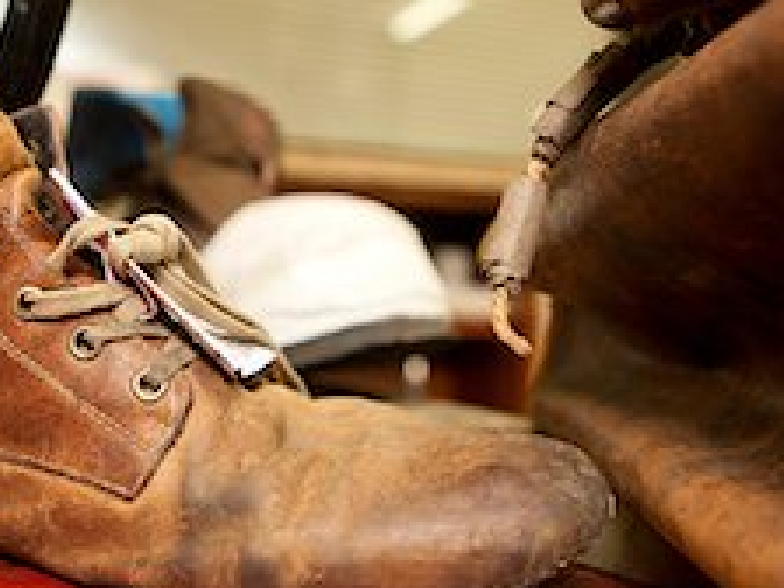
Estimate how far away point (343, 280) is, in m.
1.085
